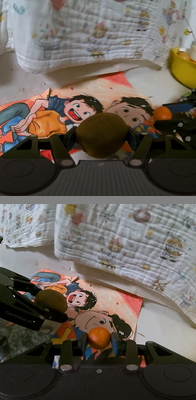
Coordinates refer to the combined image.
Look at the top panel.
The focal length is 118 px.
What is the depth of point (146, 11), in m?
0.205
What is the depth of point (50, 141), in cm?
8.8
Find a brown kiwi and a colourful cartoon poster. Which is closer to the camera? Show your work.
Brown kiwi: pixel (101, 134), depth: about 11.8 cm
Colourful cartoon poster: pixel (62, 110), depth: about 22.4 cm
Depths: 11.8 < 22.4
Closer: brown kiwi
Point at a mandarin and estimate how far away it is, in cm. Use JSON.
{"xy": [162, 113], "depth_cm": 16.6}
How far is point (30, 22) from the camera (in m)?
0.095
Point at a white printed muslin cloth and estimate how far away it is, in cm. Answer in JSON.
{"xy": [94, 29], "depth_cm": 18.0}
